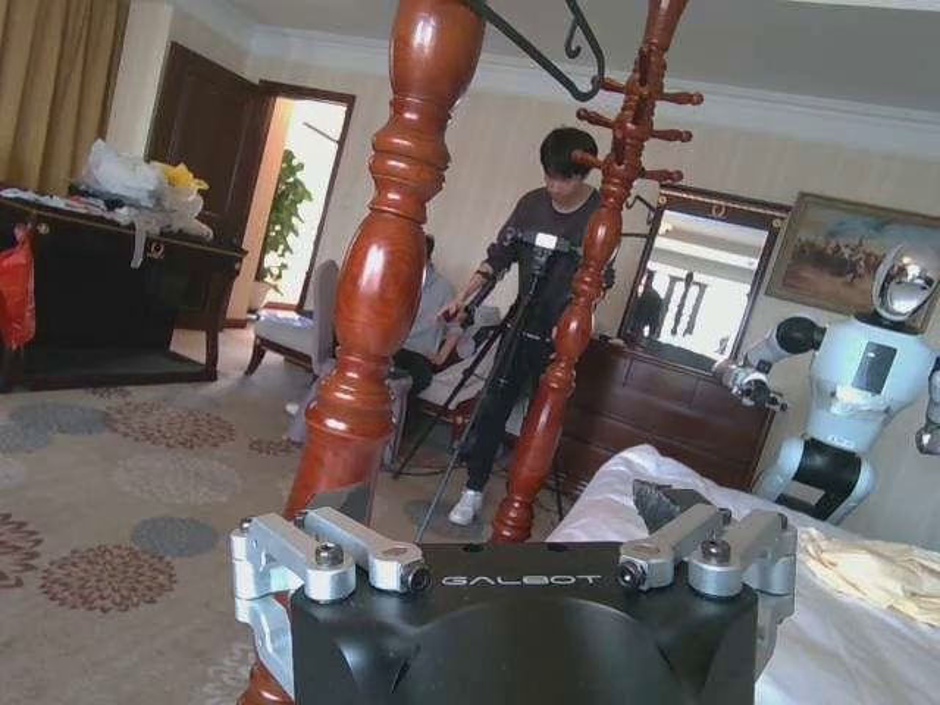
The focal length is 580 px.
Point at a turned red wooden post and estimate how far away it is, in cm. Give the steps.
Location: (438, 33)
Opposite edges: (348, 252), (422, 269)
Size in the image = sqrt((422 - 348)^2 + (269 - 252)^2) = 76 px
Physical size: about 6.9 cm
Depth = focal length * physical size / size in the image = 580 * 6.9 / 76 = 52.7 cm
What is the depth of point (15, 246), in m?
2.470
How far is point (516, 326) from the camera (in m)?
2.265
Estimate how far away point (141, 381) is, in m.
2.999
